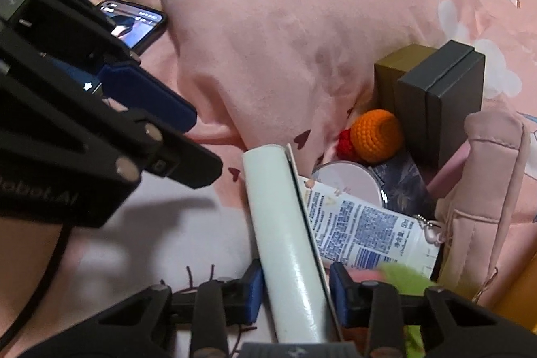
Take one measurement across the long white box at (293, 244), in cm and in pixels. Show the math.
Real size ≈ 2.6 cm
Edges: (258, 252), (314, 240)
Size in the image = √((314 − 258)² + (252 − 240)²) = 57 px
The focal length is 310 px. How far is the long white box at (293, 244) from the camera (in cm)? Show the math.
Distance = focal length × real size ÷ size in the image = 310 × 2.6 ÷ 57 = 14.1 cm
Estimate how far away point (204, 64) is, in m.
0.173
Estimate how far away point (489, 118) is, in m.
0.133
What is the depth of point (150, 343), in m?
0.057
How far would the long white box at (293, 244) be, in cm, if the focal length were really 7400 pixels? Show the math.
Distance = focal length × real size ÷ size in the image = 7400 × 2.6 ÷ 57 = 337.5 cm
